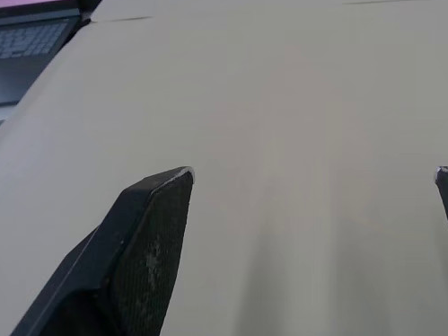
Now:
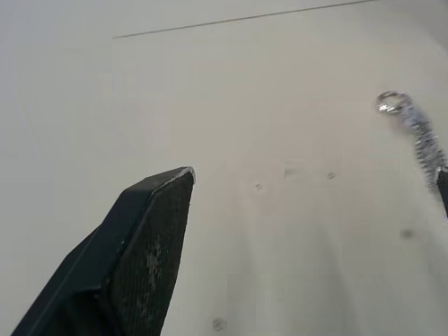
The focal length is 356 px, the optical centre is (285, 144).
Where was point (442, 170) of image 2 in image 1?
on the gripper
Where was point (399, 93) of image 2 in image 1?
out of view
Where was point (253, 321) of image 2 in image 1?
out of view
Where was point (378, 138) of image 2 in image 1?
out of view
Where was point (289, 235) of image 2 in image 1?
out of view
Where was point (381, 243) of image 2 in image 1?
out of view
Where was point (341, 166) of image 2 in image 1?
out of view
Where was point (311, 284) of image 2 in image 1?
out of view
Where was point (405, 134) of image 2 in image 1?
out of view
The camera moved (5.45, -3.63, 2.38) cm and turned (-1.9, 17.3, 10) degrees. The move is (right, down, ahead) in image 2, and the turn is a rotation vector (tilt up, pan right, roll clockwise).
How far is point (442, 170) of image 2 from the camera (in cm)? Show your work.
Match in image 1: it moves with the camera, so can't triangulate
Depth by eye ≈ 9.7 cm
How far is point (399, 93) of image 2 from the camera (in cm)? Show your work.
Match in image 1: out of view, so can't triangulate
Depth by eye ≈ 21.2 cm
